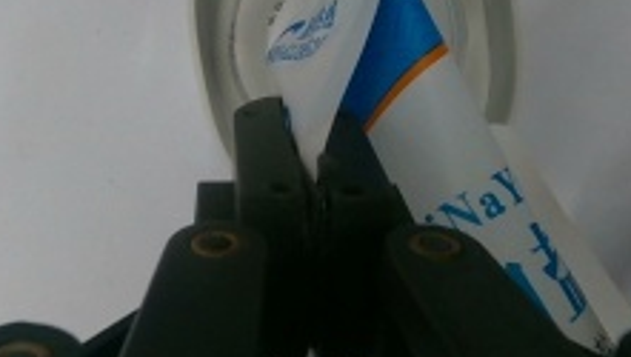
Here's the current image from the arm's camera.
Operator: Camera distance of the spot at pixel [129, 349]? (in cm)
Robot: 5.9cm
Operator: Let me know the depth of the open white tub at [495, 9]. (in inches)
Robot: 5.9in
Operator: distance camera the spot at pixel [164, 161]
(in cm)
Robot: 25.2cm
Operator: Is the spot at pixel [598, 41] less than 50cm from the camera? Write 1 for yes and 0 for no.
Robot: 1
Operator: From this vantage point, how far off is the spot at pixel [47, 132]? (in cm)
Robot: 24.7cm
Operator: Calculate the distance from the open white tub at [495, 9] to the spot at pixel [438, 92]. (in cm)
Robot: 4.6cm
